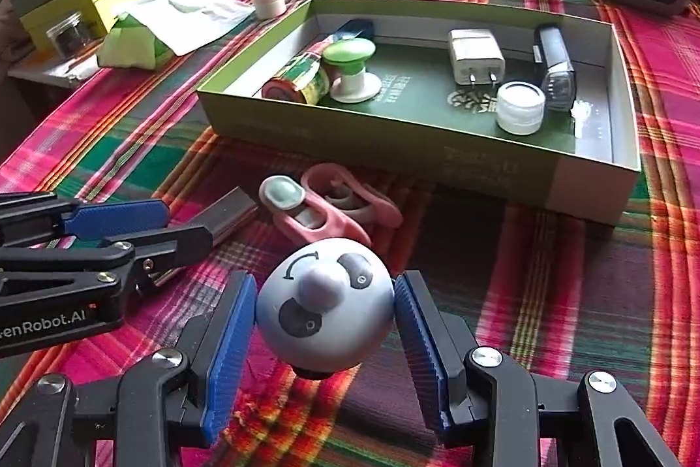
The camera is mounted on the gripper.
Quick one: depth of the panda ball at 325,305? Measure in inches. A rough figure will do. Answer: 4
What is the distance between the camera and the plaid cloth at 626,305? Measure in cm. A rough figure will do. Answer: 12
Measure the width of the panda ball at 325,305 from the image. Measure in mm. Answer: 44
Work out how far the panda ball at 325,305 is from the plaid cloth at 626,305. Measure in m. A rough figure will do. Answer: 0.12
